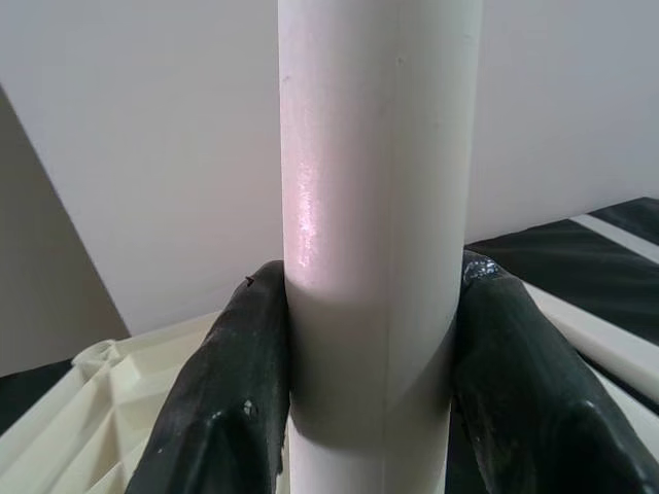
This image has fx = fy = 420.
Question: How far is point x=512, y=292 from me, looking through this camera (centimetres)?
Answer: 7.0cm.

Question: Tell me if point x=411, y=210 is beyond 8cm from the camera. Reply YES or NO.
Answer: NO.

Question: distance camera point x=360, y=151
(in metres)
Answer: 0.064m.

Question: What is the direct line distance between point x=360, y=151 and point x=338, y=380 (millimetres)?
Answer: 39mm.

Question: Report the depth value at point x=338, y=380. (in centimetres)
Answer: 7.2cm.

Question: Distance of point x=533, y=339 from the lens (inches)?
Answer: 2.4in.

